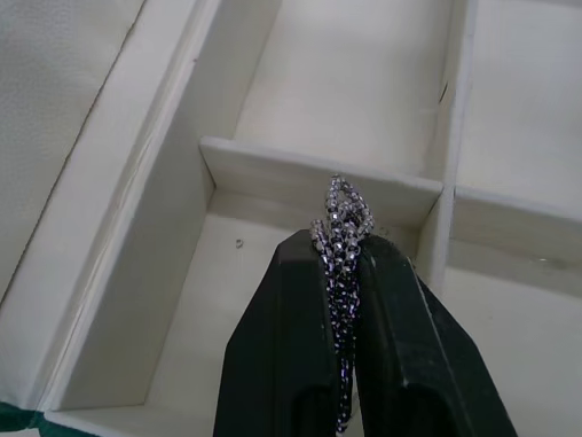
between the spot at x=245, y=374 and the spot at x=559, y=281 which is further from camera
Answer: the spot at x=559, y=281
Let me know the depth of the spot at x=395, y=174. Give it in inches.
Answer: roughly 5.0 in
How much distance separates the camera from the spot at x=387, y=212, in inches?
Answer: roughly 5.7 in
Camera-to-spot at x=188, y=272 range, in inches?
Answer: roughly 6.2 in
